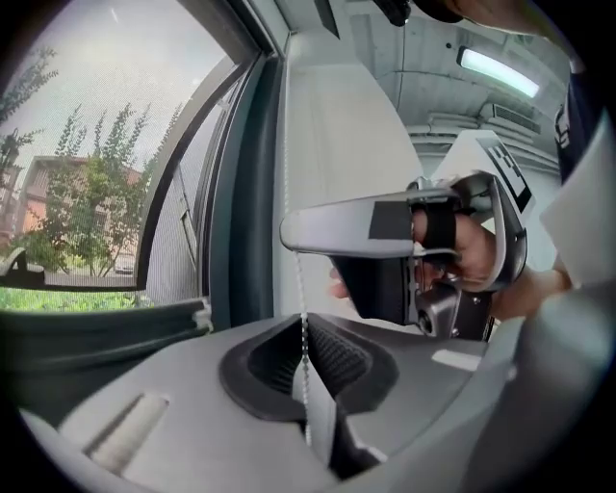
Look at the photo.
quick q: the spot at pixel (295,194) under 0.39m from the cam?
yes

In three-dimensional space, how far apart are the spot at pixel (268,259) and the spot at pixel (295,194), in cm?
~10.9cm

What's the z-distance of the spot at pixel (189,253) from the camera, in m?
~0.195m

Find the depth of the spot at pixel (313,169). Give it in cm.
~21.7cm

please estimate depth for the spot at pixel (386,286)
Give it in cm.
~10.5cm

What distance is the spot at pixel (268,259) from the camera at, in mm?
~202mm

